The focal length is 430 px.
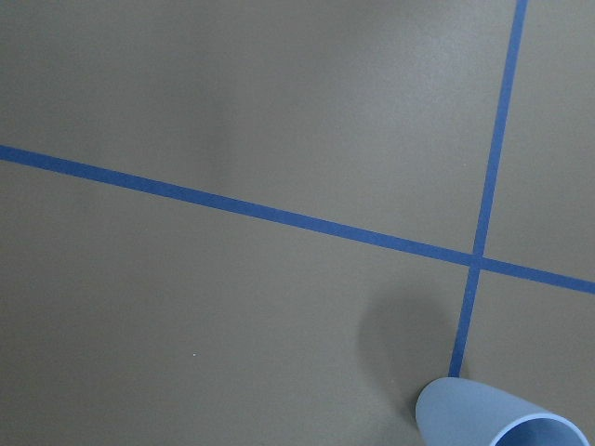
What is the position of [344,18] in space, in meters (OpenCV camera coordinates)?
(0.036, -0.161, 0.335)

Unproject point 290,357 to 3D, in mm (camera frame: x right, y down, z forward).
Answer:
(-5, 100, 327)

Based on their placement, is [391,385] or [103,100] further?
[391,385]

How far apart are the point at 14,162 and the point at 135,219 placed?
90mm

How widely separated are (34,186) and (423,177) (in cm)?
28.7

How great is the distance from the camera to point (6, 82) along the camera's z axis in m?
0.297

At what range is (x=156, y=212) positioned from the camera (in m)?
0.313

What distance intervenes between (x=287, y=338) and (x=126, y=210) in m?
0.151

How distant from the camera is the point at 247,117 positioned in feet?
1.060

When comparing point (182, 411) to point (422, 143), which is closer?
point (182, 411)

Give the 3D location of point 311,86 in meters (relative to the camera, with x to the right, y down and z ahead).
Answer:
(0.011, -0.106, 0.331)

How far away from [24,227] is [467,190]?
0.333 meters

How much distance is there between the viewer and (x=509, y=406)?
0.266 m

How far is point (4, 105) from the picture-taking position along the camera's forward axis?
29.7 cm

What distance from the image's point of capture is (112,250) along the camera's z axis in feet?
1.010

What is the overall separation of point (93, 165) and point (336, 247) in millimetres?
187

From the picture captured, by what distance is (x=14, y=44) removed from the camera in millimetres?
298

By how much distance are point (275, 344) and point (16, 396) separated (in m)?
0.183

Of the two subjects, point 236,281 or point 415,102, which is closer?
point 236,281

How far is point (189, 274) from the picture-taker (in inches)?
12.44

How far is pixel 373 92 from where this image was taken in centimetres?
33.9
